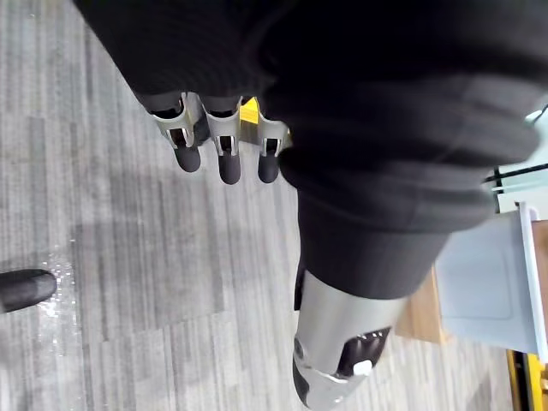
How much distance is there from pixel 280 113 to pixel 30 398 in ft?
2.225

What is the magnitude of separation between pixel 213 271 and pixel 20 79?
22.81 inches

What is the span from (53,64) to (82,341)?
0.580m

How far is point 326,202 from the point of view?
6.1 cm

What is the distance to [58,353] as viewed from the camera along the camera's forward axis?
481 mm

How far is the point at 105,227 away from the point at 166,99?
1.870ft

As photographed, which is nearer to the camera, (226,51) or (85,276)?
(226,51)

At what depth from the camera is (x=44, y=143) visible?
20.39 inches

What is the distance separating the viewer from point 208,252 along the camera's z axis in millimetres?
701

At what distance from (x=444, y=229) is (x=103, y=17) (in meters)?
0.098

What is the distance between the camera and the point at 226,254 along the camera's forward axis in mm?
736

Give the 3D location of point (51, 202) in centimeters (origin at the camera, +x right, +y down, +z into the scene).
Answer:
(-45.1, -2.4, 51.0)

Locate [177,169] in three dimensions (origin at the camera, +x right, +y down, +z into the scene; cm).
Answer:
(-27.0, -11.8, 68.4)

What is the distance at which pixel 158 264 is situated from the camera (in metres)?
0.617

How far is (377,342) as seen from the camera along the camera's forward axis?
0.082m

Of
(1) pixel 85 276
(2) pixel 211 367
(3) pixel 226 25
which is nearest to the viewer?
(3) pixel 226 25

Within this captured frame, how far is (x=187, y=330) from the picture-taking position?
0.635 metres

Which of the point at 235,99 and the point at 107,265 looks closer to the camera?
the point at 235,99

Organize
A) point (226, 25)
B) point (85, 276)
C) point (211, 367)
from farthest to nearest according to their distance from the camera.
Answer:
point (211, 367)
point (85, 276)
point (226, 25)

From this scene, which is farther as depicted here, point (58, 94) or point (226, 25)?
point (58, 94)

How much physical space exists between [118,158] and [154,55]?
630mm

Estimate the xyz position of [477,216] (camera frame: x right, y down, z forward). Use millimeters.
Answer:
(50, 0, 64)

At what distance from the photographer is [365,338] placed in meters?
0.077
